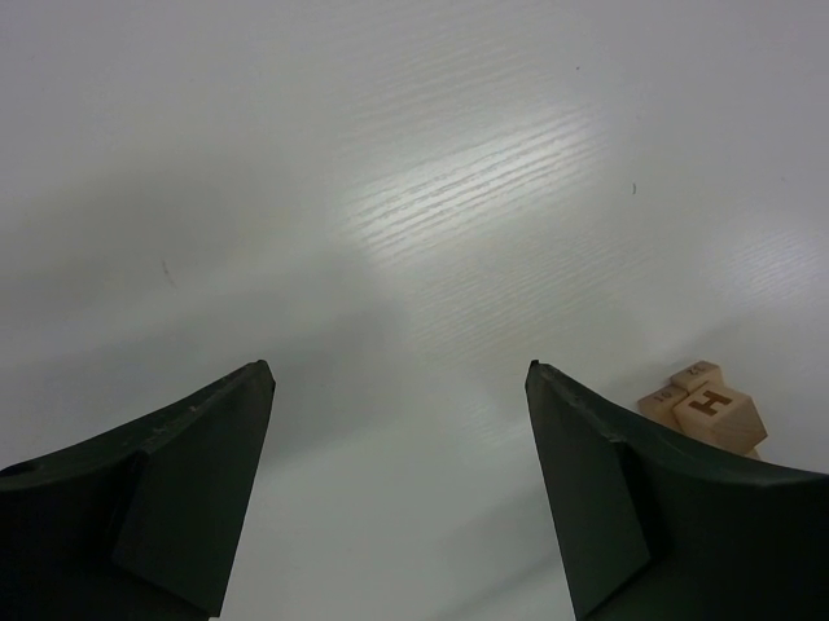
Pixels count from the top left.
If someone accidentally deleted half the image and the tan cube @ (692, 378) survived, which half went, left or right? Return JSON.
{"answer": "left"}
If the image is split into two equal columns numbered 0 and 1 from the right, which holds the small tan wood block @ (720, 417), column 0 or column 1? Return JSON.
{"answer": "column 0"}
